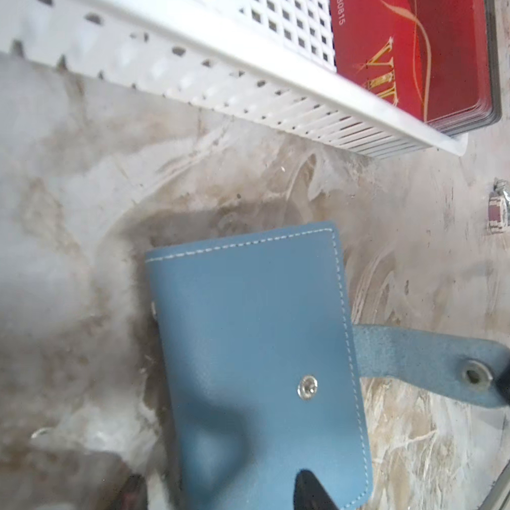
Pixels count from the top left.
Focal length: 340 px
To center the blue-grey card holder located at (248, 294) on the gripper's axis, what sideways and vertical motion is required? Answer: Move the gripper 1.0 centimeters right and 4.2 centimeters up.
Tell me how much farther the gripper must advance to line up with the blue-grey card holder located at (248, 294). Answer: Estimated 3.4 centimeters.
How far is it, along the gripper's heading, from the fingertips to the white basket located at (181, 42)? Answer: Roughly 1.8 centimeters.
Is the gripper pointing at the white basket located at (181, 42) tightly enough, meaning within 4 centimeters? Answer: No.
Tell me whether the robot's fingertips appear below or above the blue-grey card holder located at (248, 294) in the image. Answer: The robot's fingertips appear below the blue-grey card holder located at (248, 294) in the image.
